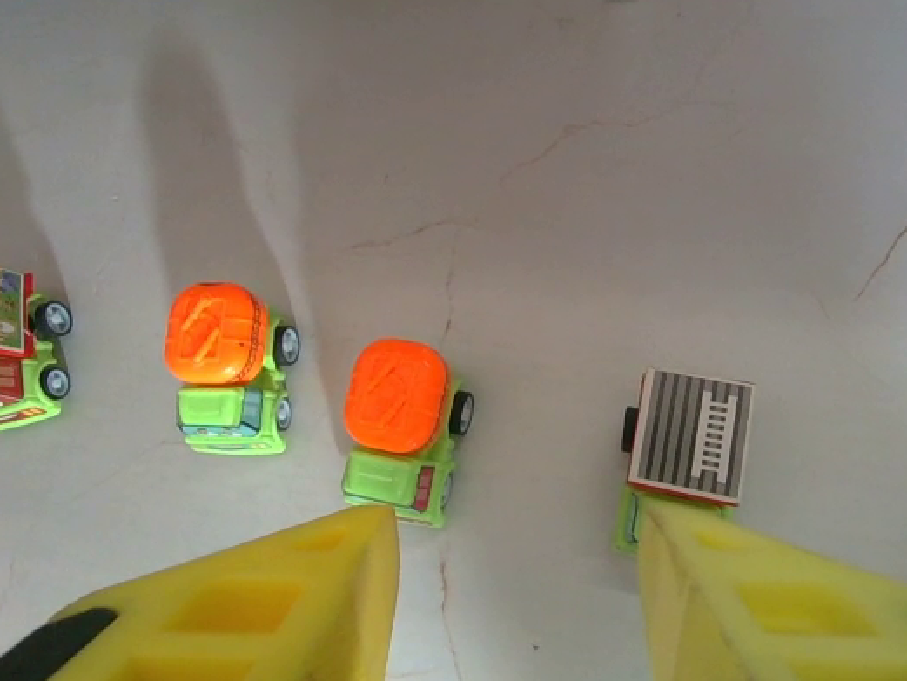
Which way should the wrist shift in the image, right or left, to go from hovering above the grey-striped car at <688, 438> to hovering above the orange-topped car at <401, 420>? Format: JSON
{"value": "left"}
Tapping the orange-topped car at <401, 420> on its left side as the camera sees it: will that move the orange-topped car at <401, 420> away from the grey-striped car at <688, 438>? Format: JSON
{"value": "no"}
